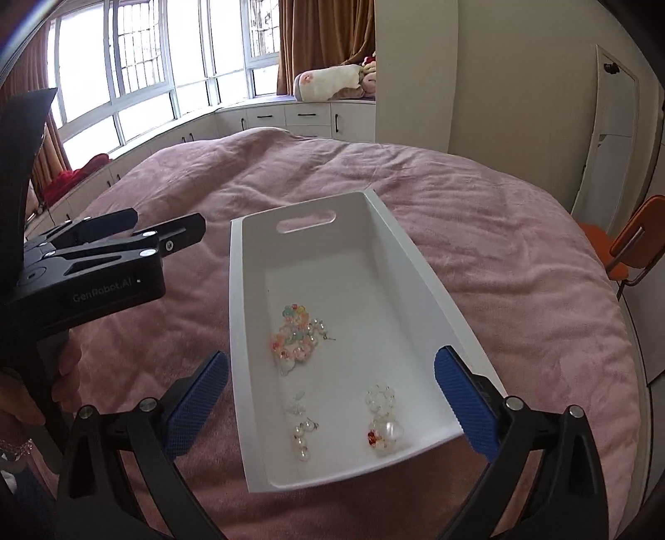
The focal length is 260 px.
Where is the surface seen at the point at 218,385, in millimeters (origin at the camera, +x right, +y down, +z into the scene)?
(-53, 50, 102)

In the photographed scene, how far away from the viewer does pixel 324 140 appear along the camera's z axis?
2.544ft

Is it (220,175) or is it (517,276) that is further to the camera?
(220,175)

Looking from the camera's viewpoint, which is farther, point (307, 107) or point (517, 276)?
point (307, 107)

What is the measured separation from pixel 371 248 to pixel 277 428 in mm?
246

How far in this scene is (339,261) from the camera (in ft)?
1.21

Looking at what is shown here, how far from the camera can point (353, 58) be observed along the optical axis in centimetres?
133.1

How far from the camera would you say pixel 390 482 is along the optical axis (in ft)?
0.57

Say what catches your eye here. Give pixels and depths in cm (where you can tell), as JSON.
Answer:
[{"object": "colourful bead bracelet", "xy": [293, 332]}, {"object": "orange chair", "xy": [632, 245]}, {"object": "white tray", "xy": [399, 266], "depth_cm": 26.0}]

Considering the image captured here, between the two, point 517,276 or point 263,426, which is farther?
point 517,276

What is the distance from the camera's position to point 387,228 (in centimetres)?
26.4

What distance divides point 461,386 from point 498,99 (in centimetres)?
134.1

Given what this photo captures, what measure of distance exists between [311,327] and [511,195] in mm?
573

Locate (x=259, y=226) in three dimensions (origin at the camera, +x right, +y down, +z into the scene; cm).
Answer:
(-9.2, -6.3, 31.1)

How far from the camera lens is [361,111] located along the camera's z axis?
52.45 inches

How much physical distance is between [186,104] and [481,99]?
104.88 inches

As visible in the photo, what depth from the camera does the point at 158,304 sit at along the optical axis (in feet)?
1.02

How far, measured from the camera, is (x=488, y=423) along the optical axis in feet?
0.21
